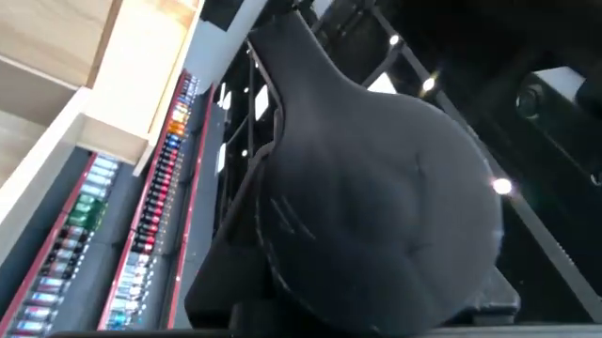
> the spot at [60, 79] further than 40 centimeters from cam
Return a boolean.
true
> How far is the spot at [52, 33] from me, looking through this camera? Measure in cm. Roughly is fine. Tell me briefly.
The range from the camera to the spot at [52, 33] is 65 centimeters.
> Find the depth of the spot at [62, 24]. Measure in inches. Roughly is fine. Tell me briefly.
From where the picture was taken, the spot at [62, 24] is about 25 inches away.
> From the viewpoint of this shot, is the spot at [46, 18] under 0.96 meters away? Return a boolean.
true
